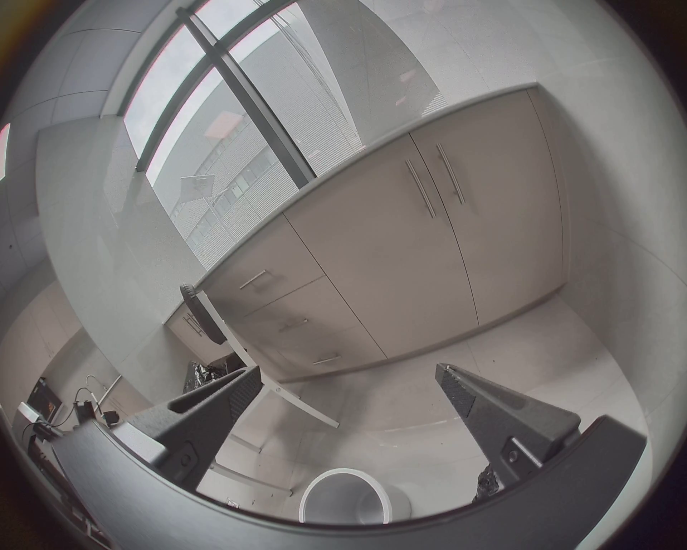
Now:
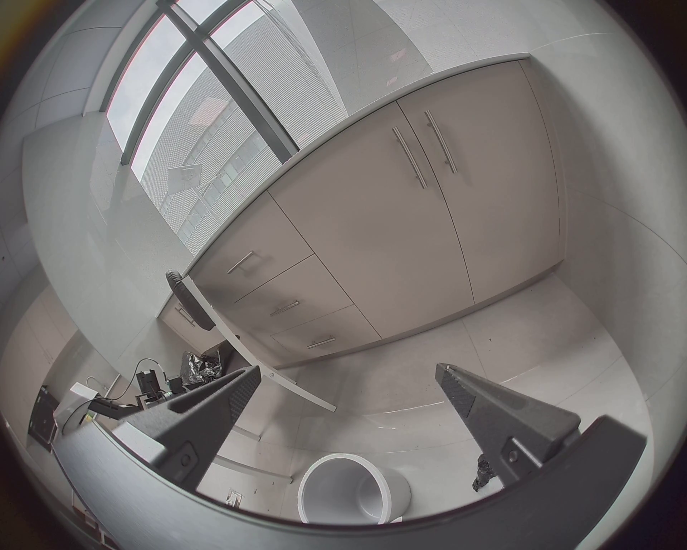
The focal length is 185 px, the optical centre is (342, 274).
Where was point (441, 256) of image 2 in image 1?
[447, 281]
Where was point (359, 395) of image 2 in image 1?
[362, 412]
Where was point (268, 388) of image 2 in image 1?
[272, 402]
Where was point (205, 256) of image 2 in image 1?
[217, 271]
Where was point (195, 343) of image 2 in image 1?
[201, 354]
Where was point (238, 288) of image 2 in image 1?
[248, 303]
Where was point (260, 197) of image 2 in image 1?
[276, 219]
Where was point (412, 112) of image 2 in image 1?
[423, 144]
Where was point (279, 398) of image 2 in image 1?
[282, 412]
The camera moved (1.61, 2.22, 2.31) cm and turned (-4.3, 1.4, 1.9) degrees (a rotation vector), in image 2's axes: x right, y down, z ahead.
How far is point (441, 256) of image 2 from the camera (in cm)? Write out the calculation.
Match in image 1: (447, 281)
Lens distortion: too large to triangulate
Depth by eye: about 48.8 cm
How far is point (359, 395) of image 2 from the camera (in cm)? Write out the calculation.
Match in image 1: (362, 412)
Lens distortion: too large to triangulate
Depth by eye: about 68.1 cm
